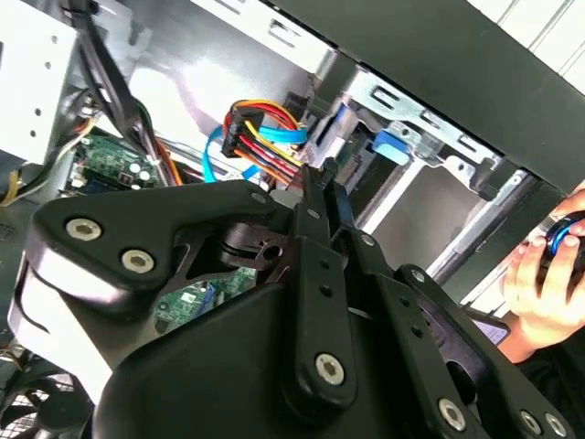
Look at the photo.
[request] Seen from the camera, which is farther off, the surface at x=184, y=80 or the surface at x=91, y=377?
[reply] surface at x=184, y=80
[request] What is the distance between the camera and the surface at x=214, y=347 (mm)?
[reply] 69
[request] I'm wondering how far the surface at x=79, y=126 is from the surface at x=214, y=347. (Unit: mm)
[reply] 266
[request] Is the surface at x=461, y=340 more remote from the camera than the surface at x=79, y=126? Write 1 for yes and 0 for no.
[reply] 0
[request] Please report the distance between the lens and the surface at x=194, y=198. (Unit: mm)
[reply] 100
